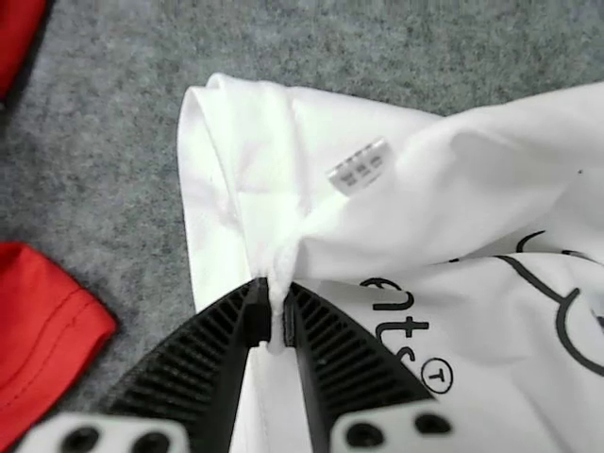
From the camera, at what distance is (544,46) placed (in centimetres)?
14.9

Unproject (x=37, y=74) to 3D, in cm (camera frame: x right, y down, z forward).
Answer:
(-9.3, -5.5, 15.9)

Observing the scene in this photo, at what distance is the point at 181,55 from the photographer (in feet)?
0.514

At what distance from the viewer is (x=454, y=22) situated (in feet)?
0.495

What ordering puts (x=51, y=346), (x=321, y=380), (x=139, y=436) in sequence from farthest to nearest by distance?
(x=51, y=346), (x=321, y=380), (x=139, y=436)

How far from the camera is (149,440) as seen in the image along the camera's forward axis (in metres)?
0.070

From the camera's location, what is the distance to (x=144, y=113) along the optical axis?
155 millimetres

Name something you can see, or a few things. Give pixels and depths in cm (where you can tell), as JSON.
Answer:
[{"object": "small tag", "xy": [359, 166]}, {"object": "red cloth", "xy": [38, 326], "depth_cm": 15.1}]

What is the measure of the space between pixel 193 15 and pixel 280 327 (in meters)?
0.115

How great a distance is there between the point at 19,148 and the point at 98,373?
8.6cm

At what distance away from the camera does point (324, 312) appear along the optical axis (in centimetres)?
11.5

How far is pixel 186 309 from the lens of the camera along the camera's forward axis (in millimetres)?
150

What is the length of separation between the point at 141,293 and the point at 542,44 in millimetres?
164

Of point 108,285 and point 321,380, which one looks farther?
point 108,285

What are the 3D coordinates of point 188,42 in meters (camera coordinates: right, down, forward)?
(-0.037, -0.065, 0.157)

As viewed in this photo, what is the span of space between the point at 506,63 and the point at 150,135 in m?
0.127

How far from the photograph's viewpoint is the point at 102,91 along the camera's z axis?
6.17 inches

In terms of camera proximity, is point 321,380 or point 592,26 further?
point 592,26
